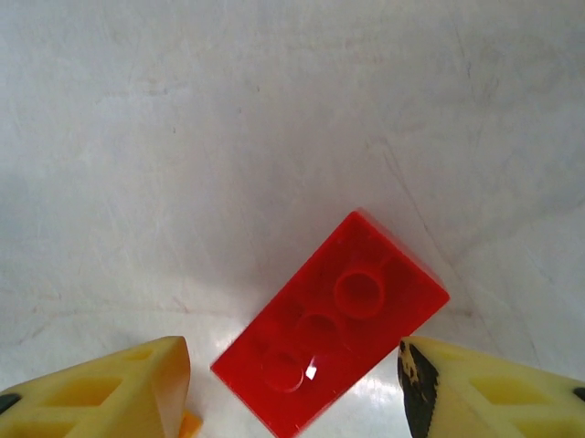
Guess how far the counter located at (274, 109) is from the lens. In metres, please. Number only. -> 0.117
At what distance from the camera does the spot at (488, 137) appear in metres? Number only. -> 0.101
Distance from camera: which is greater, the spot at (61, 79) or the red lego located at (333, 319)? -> spot at (61, 79)
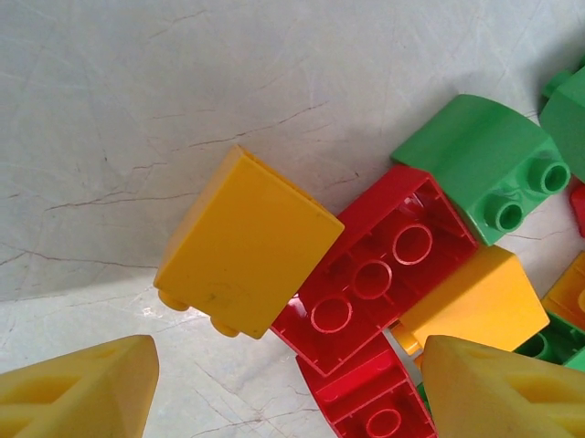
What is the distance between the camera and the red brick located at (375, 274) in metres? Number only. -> 0.112
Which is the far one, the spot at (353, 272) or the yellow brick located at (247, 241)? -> spot at (353, 272)
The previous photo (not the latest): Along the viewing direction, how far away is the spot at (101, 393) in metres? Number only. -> 0.071
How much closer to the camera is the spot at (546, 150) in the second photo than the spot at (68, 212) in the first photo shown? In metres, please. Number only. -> 0.047
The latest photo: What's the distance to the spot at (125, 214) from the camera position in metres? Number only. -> 0.110
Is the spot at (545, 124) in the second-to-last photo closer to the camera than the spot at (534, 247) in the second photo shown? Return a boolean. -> True
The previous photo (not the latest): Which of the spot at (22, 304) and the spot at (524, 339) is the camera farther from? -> spot at (22, 304)
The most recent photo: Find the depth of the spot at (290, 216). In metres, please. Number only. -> 0.086
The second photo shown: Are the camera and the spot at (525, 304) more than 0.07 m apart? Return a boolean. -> True
